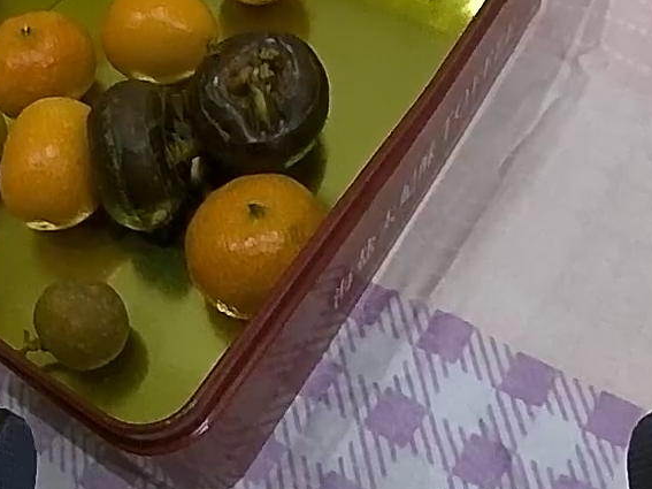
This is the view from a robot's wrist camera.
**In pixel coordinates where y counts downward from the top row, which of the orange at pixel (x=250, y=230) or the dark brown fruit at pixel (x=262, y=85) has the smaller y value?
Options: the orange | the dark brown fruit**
the dark brown fruit

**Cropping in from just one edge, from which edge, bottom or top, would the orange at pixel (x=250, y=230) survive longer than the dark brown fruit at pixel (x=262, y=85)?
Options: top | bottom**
top

